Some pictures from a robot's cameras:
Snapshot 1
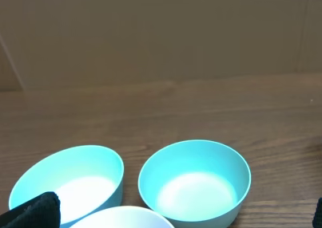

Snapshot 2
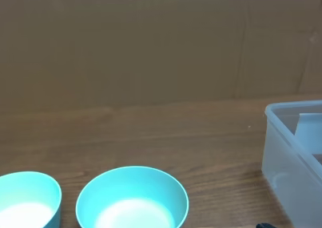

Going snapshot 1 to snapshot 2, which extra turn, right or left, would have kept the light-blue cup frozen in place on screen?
left
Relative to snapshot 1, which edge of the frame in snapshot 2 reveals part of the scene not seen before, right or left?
right
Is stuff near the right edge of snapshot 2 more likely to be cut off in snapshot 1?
yes
